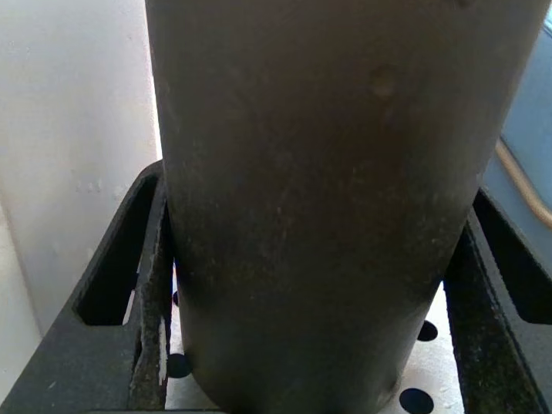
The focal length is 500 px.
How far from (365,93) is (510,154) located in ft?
2.43

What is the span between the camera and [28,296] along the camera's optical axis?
0.12 meters

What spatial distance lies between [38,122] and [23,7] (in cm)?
2.5

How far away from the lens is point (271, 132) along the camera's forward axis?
0.06 meters

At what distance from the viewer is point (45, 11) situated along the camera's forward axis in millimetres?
105

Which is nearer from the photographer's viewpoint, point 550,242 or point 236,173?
point 236,173

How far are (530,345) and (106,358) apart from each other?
2.09 inches

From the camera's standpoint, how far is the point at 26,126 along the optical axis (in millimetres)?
108

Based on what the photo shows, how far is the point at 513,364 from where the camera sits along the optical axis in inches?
2.53

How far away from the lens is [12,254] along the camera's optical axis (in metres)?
0.11

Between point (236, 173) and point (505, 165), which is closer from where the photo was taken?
point (236, 173)

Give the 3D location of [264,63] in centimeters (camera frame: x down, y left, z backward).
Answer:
(-1.5, 0.1, -5.1)

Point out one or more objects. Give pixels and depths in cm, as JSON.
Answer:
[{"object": "tray", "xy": [439, 382], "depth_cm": 11.0}, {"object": "cup", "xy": [316, 142], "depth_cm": 5.6}]

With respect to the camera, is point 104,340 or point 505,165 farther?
point 505,165

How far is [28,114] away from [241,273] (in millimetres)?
67

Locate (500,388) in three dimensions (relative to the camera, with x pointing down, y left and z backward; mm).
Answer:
(24, -30, -68)

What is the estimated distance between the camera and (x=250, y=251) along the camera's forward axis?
0.07 meters

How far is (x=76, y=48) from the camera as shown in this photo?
117 mm
